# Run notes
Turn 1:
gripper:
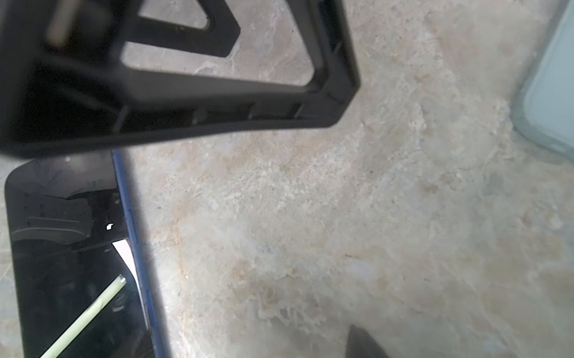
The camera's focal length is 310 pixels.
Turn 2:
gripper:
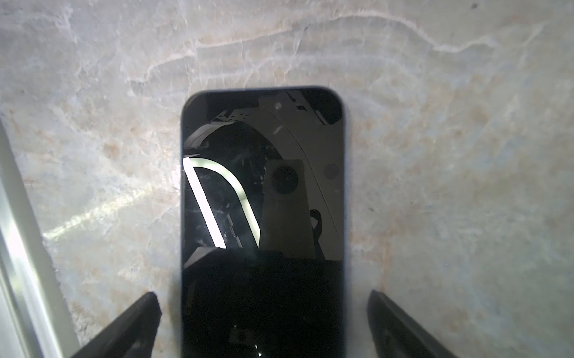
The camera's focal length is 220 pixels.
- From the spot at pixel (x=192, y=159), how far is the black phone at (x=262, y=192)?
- My estimate is 3.5 cm.
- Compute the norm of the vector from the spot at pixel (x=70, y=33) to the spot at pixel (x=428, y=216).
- Somewhere around 19.4 cm.
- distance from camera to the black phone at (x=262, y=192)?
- Somewhere near 9.7 cm.
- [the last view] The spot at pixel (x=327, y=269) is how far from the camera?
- Roughly 9.8 cm from the viewpoint.
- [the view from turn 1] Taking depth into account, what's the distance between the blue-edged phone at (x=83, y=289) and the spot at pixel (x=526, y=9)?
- I get 27.9 cm.
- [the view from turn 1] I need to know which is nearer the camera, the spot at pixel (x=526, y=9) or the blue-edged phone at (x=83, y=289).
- That's the blue-edged phone at (x=83, y=289).
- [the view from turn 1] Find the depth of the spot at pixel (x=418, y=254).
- Somewhere near 16.0 cm.
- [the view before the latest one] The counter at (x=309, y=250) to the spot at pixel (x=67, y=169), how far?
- I get 14.7 cm.
